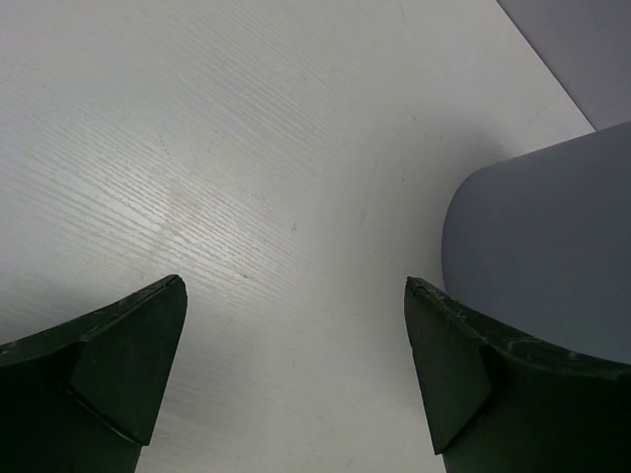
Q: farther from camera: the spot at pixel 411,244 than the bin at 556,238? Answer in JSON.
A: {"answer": true}
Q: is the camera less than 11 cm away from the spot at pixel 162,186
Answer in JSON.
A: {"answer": false}
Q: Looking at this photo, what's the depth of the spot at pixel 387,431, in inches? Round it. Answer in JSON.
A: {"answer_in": 13}
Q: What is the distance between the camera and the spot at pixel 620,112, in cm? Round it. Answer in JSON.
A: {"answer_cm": 51}
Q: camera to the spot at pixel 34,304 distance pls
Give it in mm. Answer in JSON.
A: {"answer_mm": 208}
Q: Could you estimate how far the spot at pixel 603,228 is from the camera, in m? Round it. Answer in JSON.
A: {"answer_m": 0.26}
